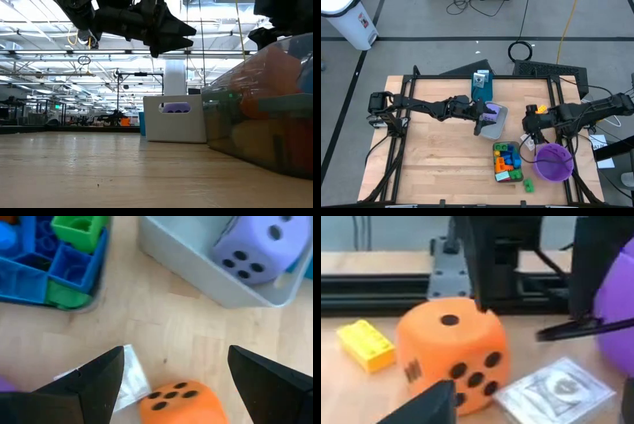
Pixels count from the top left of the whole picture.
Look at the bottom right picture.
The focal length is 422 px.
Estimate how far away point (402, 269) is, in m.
0.60
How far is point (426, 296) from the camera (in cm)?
51.8
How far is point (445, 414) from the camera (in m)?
0.09
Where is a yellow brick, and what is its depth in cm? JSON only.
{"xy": [367, 345], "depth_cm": 42.8}
